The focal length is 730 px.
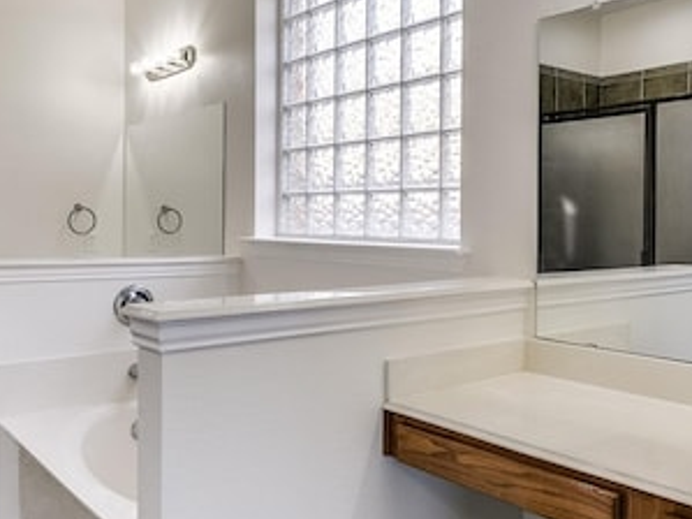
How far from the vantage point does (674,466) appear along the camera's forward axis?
1.34 metres

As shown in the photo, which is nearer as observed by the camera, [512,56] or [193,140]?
[512,56]

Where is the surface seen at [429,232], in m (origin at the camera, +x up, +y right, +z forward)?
(0.10, 0.31, 2.70)

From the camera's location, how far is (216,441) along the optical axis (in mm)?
1505

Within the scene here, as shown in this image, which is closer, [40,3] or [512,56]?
[512,56]

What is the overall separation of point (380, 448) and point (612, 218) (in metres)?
0.87

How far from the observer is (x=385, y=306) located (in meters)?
1.75

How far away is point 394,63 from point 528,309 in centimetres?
118

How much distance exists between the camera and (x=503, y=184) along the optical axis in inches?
87.3

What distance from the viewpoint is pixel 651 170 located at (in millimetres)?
1878

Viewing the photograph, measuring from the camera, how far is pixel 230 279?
343 cm

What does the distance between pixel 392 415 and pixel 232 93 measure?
2114 millimetres

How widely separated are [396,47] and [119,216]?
2300 mm

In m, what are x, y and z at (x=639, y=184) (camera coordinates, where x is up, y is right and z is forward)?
(0.20, 0.77, 1.91)

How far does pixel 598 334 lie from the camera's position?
1980 mm

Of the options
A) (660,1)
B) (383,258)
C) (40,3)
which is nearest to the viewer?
(660,1)

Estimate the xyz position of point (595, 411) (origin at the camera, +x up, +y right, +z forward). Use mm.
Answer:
(-346, 575, 1715)

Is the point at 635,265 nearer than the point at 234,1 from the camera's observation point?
Yes

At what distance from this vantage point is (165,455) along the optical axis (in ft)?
4.71

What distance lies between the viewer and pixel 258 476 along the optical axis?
157 centimetres

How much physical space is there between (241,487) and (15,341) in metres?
1.55

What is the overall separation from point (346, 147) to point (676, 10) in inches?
59.1

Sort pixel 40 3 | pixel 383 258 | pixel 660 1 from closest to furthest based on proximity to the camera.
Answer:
pixel 660 1, pixel 383 258, pixel 40 3
